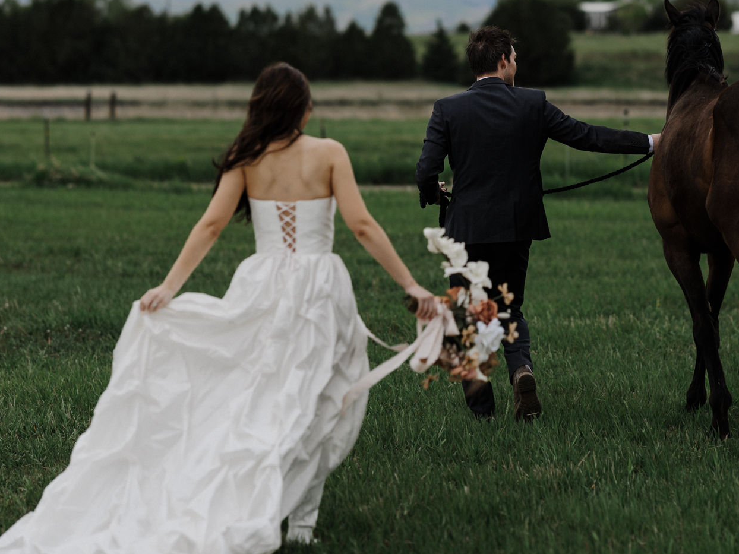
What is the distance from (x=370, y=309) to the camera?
978cm

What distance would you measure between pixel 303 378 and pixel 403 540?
929 millimetres

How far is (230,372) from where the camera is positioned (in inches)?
173

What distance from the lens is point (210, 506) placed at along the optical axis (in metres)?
4.06

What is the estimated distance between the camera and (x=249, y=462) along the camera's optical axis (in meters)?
4.12

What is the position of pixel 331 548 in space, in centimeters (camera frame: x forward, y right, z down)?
(455, -17, 123)

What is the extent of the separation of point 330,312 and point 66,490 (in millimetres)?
1316

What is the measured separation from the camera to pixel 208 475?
4138 millimetres

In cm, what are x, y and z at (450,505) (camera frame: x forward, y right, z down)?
(490, 40, 112)

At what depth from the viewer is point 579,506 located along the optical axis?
15.7ft

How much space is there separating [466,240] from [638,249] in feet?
25.1

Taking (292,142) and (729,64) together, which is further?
(729,64)

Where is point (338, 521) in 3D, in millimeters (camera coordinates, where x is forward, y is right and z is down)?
(4875, -147, 1187)

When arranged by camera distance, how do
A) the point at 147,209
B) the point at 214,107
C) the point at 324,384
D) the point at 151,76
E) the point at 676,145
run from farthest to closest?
the point at 151,76, the point at 214,107, the point at 147,209, the point at 676,145, the point at 324,384

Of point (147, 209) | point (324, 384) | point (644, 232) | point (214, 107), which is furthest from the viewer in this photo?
point (214, 107)

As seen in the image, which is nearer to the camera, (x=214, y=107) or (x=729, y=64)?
(x=214, y=107)

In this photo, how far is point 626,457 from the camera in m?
5.50

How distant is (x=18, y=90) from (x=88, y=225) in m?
41.8

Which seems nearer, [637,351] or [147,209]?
[637,351]

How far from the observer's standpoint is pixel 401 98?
4788 cm

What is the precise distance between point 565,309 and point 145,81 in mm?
51870

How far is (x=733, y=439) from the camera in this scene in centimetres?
577

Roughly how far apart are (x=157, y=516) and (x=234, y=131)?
32.5 m
